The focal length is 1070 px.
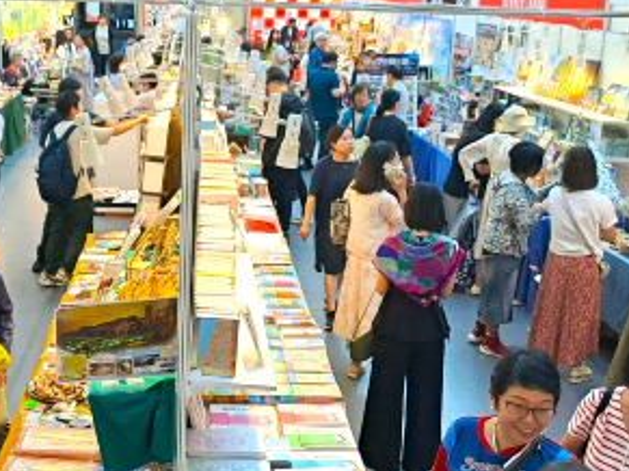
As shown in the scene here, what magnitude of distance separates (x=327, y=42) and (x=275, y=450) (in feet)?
37.3

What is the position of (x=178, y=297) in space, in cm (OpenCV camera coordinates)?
(-42, 19, 331)

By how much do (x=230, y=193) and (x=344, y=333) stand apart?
249 centimetres

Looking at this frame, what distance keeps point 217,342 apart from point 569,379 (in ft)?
13.4

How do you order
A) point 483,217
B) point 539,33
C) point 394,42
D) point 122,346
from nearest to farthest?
point 122,346 < point 483,217 < point 539,33 < point 394,42

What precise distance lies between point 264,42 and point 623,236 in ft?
41.5

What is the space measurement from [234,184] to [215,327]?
1268 mm

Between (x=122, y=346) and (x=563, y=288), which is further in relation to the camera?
(x=563, y=288)

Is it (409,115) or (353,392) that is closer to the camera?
(353,392)

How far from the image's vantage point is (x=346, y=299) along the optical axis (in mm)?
6414

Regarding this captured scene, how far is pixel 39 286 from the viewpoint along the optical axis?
325 inches

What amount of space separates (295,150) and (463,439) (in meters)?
5.45

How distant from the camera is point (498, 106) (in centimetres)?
869

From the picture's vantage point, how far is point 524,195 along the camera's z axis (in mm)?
7026

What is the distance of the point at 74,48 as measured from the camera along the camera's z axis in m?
17.7

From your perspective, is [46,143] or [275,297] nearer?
[275,297]

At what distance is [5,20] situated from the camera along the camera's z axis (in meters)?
16.5

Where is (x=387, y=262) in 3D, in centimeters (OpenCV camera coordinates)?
(33, 13, 503)

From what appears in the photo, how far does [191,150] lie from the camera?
3307 mm

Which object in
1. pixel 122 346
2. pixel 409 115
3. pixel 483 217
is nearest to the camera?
pixel 122 346

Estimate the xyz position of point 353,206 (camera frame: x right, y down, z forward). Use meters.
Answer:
(0.22, -0.17, 6.30)

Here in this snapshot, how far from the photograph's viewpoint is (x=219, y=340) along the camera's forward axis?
3.34 meters

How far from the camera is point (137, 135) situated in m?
10.4
